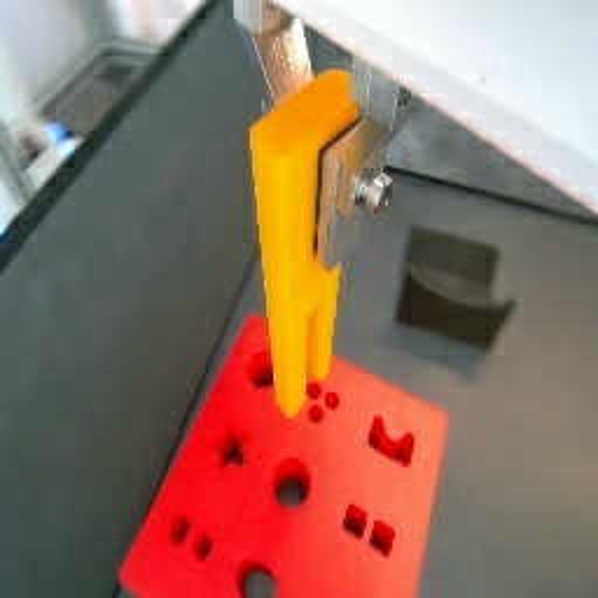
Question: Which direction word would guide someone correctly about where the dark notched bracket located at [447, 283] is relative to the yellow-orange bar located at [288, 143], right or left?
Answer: right

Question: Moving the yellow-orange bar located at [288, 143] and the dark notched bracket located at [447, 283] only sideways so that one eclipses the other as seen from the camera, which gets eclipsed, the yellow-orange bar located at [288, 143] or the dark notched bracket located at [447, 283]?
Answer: the dark notched bracket

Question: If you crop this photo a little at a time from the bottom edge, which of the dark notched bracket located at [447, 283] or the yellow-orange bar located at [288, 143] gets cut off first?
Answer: the dark notched bracket

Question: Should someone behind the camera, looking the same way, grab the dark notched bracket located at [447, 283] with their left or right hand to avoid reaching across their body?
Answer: right

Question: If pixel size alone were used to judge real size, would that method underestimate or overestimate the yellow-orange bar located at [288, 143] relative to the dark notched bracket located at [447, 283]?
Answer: overestimate

